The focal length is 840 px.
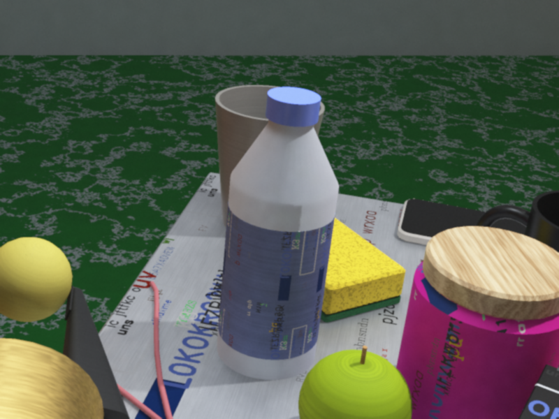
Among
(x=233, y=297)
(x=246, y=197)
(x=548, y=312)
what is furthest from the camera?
(x=233, y=297)

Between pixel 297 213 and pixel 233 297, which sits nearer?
pixel 297 213

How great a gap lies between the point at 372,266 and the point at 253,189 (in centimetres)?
16.1

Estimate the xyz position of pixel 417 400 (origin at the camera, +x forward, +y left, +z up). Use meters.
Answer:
(0.477, -0.078, -0.108)

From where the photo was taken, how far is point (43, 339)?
68.67 inches

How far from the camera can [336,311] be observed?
57.8 cm

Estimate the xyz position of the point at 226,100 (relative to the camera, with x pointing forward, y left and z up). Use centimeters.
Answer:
(68.1, 4.3, 8.8)

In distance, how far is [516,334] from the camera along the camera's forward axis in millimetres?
436

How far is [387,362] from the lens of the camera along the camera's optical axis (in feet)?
1.489

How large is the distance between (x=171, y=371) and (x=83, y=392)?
0.186 meters

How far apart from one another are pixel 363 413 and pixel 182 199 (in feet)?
6.637

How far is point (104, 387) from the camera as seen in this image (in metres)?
0.370

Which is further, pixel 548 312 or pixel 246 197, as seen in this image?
pixel 246 197

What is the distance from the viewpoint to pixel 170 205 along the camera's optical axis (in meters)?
2.374

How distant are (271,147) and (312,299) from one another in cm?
9.7

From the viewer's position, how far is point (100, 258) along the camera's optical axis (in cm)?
206.7

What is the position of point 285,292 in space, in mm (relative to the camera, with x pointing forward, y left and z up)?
(489, -3, -48)

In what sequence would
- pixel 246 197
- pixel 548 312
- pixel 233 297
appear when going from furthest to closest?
pixel 233 297 → pixel 246 197 → pixel 548 312

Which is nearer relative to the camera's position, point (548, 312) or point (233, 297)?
point (548, 312)

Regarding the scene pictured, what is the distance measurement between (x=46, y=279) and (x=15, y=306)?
0.020 meters

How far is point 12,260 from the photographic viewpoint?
40.9cm

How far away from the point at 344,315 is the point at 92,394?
275 millimetres

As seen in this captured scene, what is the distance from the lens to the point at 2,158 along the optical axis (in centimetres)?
255.0
